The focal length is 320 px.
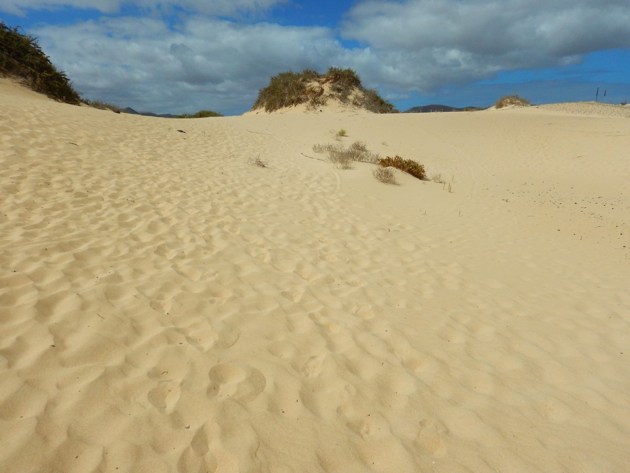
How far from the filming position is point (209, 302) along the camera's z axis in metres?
3.10

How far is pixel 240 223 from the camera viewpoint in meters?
5.15

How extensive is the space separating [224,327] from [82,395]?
105cm

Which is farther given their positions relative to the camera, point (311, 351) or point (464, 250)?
point (464, 250)

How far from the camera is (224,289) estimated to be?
3.36 metres

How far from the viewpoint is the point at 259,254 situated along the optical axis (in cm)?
425

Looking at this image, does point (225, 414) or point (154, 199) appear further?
point (154, 199)

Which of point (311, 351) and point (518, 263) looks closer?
point (311, 351)

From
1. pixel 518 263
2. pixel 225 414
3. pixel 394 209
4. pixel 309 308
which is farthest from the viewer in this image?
pixel 394 209

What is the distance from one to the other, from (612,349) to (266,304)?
10.9 feet

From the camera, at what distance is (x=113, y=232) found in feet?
13.7

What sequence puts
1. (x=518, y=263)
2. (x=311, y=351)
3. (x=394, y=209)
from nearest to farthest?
(x=311, y=351), (x=518, y=263), (x=394, y=209)

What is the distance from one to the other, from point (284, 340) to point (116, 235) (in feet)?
9.15

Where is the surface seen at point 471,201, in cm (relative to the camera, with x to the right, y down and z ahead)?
(397, -88, 822)

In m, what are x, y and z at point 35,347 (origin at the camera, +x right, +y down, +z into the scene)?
(-1.95, 0.77, 2.27)

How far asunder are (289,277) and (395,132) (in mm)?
15181

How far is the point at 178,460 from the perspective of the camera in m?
1.71

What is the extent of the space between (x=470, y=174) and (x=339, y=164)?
479 cm

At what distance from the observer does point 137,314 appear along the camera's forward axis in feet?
9.07

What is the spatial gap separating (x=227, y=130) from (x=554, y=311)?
14.0 metres

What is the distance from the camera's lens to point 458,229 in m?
6.23

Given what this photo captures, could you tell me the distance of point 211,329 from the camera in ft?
8.98

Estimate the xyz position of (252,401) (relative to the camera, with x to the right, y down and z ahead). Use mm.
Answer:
(-409, 1073, 2117)
